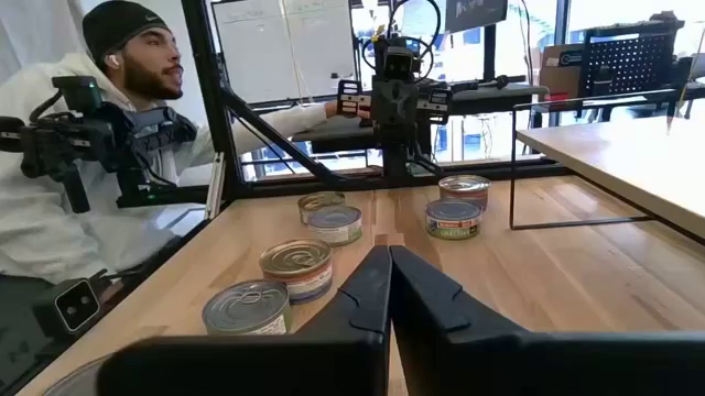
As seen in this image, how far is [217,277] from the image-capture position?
18.09 inches

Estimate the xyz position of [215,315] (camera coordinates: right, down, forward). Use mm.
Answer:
(-138, 111, 340)

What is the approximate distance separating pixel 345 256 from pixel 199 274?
19.5 cm

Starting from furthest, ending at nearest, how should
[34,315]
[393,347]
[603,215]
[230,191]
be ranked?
[230,191] > [603,215] > [34,315] > [393,347]

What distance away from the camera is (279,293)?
0.365 metres

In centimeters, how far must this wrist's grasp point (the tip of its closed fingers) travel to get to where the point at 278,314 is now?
26.1

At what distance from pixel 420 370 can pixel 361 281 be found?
2.2cm

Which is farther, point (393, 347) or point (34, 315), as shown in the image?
point (34, 315)

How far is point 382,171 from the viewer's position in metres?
0.780

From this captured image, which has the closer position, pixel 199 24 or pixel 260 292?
pixel 260 292

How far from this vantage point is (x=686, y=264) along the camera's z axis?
38.9 cm

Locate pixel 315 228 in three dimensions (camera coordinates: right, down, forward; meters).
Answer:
(-0.065, 0.043, 0.532)

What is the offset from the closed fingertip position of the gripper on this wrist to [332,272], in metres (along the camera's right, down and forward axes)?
(-0.043, 0.069, 0.316)

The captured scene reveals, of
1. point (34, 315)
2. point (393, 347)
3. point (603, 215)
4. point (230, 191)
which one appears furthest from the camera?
point (230, 191)

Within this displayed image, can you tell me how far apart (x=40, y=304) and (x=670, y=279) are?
0.692m

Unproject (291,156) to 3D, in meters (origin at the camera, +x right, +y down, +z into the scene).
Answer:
(-0.157, -0.098, 0.825)

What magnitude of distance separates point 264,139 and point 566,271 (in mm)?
654

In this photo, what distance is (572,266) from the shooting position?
40.9 centimetres

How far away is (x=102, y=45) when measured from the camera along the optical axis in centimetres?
70.6

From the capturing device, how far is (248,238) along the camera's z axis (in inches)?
22.27

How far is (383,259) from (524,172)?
0.711 metres

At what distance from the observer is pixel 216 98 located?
74.3cm

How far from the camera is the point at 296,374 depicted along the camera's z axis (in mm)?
36

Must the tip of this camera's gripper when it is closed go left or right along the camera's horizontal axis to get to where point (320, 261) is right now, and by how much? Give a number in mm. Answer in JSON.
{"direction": "left", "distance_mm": 55}

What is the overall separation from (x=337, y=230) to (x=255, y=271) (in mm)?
127

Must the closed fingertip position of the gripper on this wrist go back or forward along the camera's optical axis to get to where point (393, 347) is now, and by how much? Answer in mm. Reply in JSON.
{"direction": "forward", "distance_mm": 210}

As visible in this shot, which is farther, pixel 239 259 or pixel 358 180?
pixel 358 180
